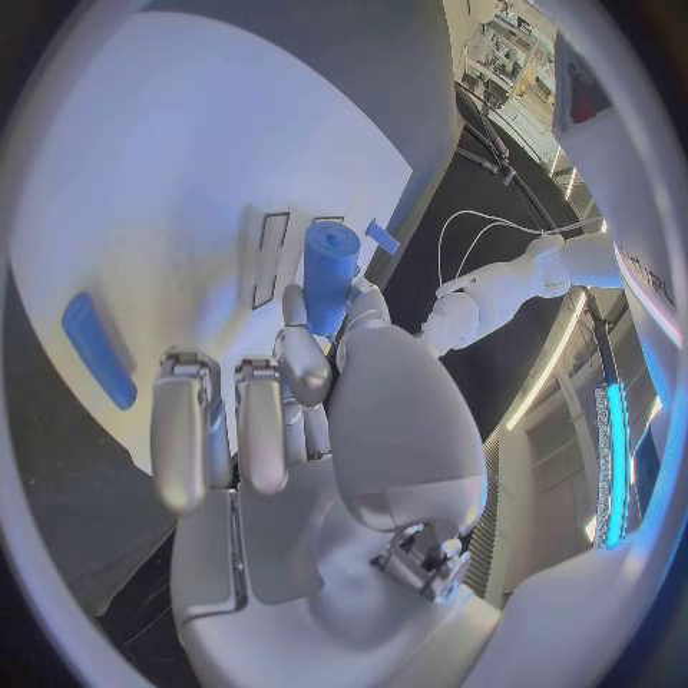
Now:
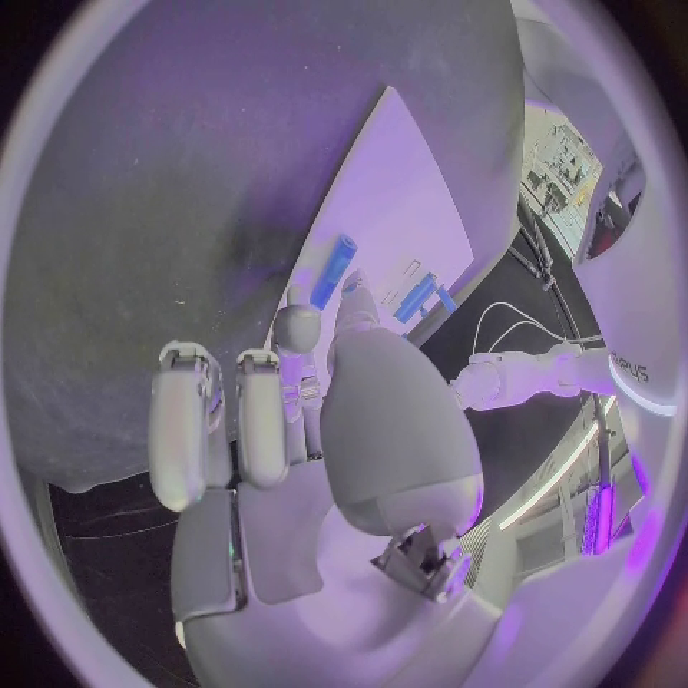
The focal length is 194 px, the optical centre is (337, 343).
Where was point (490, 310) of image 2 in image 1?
[450, 224]
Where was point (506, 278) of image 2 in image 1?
[460, 184]
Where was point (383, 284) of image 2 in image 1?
[243, 280]
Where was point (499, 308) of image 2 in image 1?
[460, 219]
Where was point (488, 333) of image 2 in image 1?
[452, 250]
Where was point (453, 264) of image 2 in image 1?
[381, 186]
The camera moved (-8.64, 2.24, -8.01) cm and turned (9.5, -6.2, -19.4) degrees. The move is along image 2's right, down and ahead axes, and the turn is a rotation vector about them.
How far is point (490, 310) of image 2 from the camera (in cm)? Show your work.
In image 1: (450, 224)
Lens distortion: too large to triangulate
Estimated depth: about 64.9 cm
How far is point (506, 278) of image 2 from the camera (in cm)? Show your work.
In image 1: (460, 184)
Lens distortion: too large to triangulate
Estimated depth: about 58.3 cm
